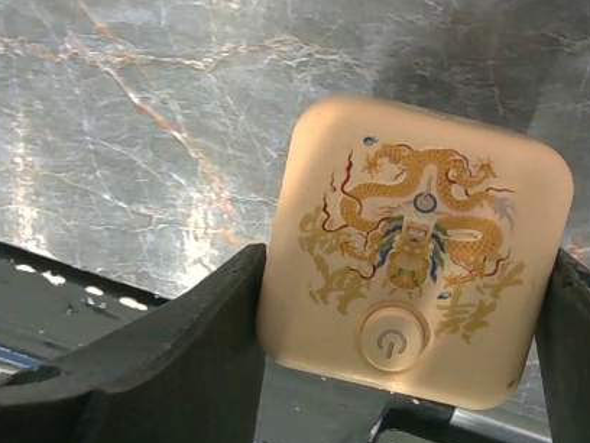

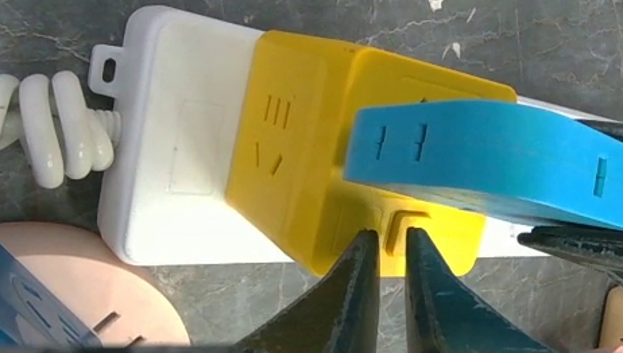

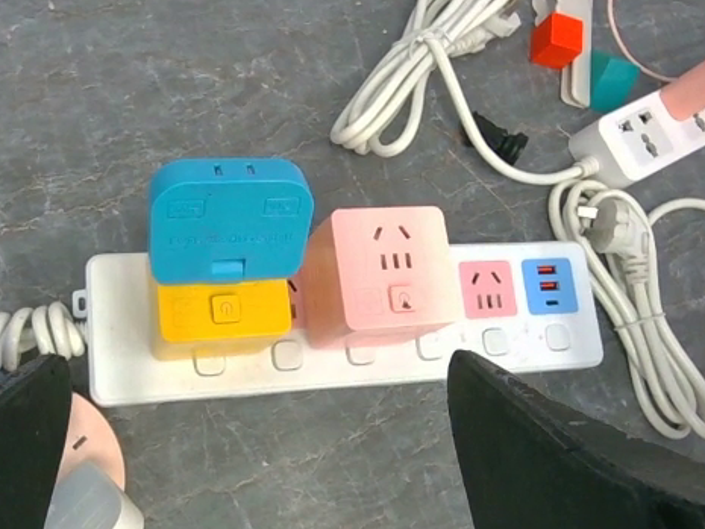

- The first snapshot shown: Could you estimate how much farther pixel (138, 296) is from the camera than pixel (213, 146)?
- Around 6 centimetres
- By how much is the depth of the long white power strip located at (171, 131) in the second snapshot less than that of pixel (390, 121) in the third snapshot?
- 24 centimetres
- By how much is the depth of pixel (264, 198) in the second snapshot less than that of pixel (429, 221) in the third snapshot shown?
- 16 centimetres
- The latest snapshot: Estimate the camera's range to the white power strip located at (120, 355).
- Around 32 centimetres
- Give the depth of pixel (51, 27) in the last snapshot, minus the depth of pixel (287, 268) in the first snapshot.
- 25 centimetres
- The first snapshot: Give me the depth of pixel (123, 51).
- Around 20 centimetres
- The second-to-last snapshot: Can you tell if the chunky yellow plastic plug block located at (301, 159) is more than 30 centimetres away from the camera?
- No
